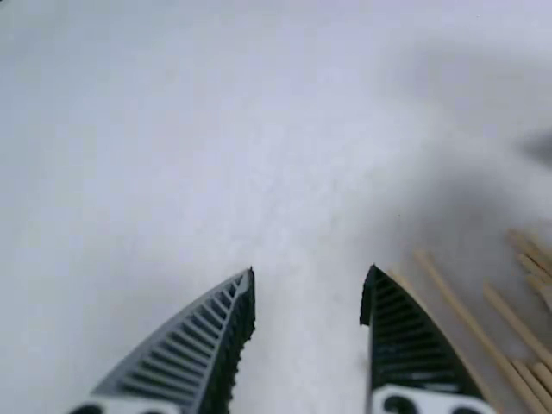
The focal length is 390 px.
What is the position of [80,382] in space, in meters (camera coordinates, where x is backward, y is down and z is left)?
(-0.201, 0.090, 0.101)

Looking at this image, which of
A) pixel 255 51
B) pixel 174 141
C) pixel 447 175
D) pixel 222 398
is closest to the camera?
pixel 222 398

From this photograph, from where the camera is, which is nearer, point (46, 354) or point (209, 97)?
point (46, 354)

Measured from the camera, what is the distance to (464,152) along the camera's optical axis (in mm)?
240

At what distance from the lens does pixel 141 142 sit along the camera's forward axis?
292 mm

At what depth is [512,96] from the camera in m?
0.258

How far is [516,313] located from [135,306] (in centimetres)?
19.5

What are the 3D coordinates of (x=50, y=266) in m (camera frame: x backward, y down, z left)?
(-0.244, 0.037, 0.141)

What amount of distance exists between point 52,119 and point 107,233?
0.141 metres

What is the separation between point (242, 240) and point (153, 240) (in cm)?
5.7

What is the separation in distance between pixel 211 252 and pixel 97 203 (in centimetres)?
9.6

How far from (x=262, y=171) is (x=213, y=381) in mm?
184

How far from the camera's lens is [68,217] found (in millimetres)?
263

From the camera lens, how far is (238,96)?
0.303 meters

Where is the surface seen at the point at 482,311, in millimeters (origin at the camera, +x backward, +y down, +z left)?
(-188, 50, -99)

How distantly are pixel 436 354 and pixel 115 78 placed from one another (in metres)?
0.343

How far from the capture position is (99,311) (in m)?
0.221

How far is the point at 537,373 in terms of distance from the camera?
0.552 feet

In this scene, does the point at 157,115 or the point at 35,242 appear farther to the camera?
the point at 157,115

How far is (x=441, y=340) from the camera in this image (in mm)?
95

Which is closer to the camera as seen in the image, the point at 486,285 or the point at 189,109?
the point at 486,285

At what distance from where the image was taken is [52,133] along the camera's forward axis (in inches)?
12.44

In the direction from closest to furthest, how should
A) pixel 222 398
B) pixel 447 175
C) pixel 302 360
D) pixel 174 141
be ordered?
pixel 222 398
pixel 302 360
pixel 447 175
pixel 174 141
